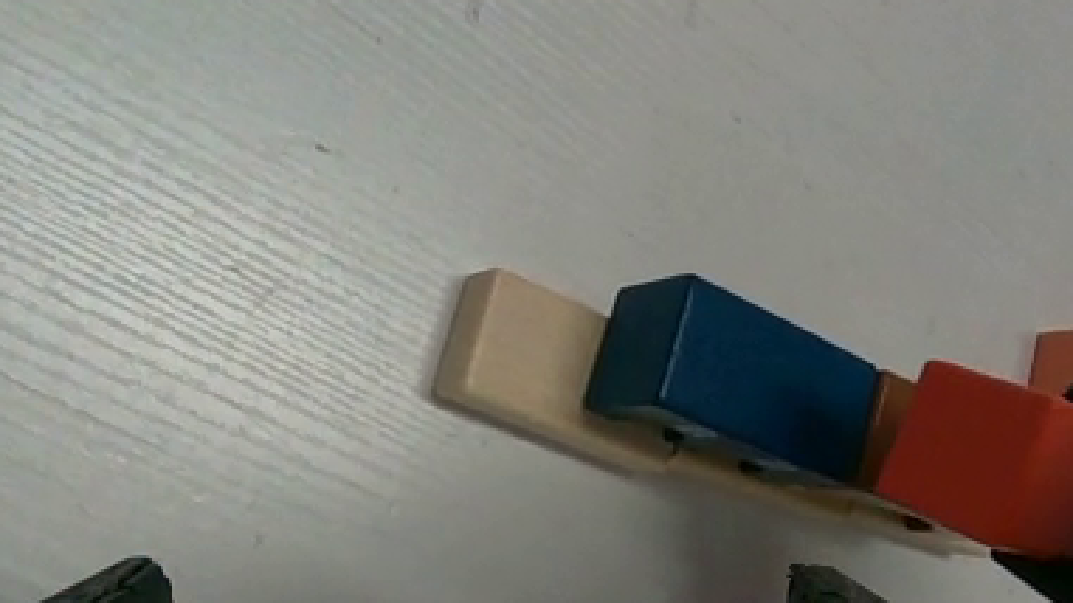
Moving leftward in the image from the blue block @ x=699, y=367, is the gripper heading away from or toward the pale tan block @ x=519, y=353? Answer: Toward.
Going from the top of the image toward the bottom, which do you get to later: the red-orange block @ x=995, y=460 or the blue block @ x=699, y=367? Answer: The red-orange block.
If you subtract the horizontal image position of the pale tan block @ x=519, y=353 from that of the blue block @ x=699, y=367, measured from the left edge, is the result positive? Answer: Yes.
